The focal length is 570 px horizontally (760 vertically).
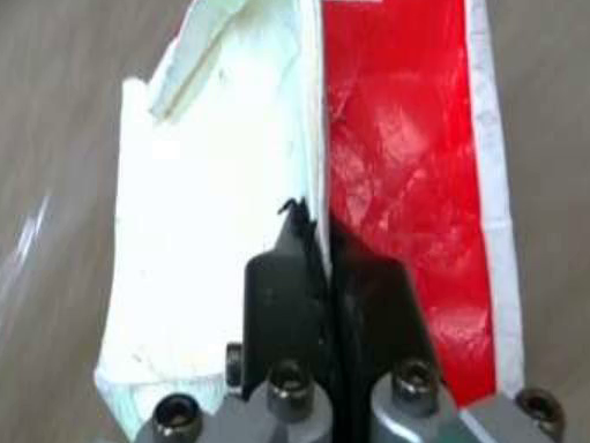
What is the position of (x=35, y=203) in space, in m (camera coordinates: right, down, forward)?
(-0.162, -0.008, 0.341)

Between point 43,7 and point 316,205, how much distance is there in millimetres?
361

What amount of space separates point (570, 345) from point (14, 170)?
0.33m

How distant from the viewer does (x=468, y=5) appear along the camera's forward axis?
0.549ft

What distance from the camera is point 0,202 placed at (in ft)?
1.15

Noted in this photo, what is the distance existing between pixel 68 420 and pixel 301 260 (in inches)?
7.99

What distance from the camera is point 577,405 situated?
0.706ft

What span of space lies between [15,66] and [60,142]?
0.276 ft

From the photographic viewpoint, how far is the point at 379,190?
0.16 metres

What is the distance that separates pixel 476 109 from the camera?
160 millimetres

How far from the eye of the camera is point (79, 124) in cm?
35.6

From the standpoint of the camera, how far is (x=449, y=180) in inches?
6.17

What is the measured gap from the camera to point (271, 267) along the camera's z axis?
0.402 ft

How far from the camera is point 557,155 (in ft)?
0.84

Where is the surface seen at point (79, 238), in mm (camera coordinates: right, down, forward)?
(-126, 7, 319)

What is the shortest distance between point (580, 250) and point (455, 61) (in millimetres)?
111

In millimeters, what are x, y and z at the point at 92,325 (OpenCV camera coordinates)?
(-108, 42, 294)

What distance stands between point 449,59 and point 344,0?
1.29 inches
